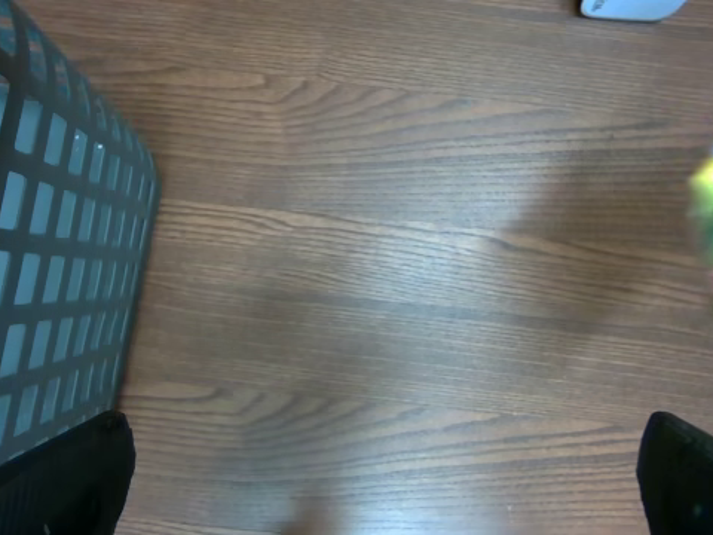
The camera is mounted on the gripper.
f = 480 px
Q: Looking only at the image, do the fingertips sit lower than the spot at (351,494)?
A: no
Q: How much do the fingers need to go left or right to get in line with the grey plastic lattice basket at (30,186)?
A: left 6.6 in
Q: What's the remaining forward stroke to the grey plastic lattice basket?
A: around 6.0 in
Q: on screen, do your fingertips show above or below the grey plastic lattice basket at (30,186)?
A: below
